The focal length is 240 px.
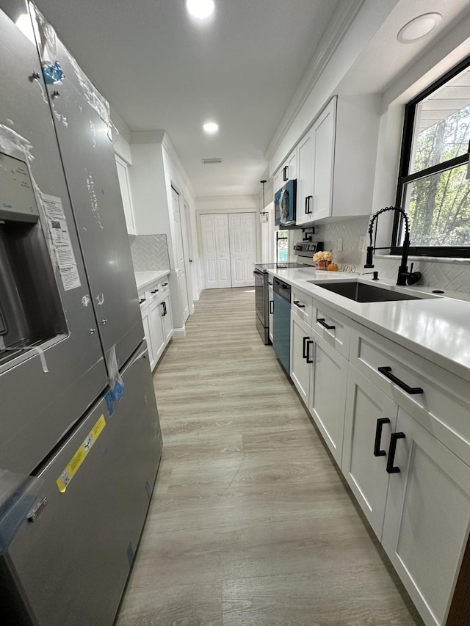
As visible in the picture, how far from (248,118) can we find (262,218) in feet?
9.03

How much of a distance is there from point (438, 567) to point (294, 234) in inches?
146

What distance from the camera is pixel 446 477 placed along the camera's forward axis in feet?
2.06

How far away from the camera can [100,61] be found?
5.80 ft

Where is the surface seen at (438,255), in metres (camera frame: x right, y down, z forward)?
(1.25, -0.36, 1.48)

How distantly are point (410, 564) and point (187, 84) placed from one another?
321cm

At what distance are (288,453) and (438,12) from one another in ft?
7.98

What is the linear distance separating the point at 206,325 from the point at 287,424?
8.04 feet

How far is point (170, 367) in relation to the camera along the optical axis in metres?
2.65

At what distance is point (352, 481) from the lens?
1.12m

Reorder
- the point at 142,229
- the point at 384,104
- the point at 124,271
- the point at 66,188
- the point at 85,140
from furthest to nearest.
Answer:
1. the point at 142,229
2. the point at 384,104
3. the point at 124,271
4. the point at 85,140
5. the point at 66,188

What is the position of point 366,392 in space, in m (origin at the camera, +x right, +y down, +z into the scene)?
(0.53, 0.32, 0.97)

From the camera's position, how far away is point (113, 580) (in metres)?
0.81

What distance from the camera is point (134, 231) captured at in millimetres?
2994

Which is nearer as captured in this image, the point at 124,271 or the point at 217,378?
the point at 124,271

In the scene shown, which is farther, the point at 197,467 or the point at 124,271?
the point at 197,467

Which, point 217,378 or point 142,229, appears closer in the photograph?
point 217,378

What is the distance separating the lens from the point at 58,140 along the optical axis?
70cm

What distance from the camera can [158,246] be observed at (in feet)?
10.5

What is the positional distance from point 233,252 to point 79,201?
20.2 ft

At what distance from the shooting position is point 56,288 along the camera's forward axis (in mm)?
643

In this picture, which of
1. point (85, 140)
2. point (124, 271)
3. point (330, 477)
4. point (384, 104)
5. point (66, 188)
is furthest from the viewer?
point (384, 104)

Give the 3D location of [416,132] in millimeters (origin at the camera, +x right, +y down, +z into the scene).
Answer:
(1310, -1302, 1724)
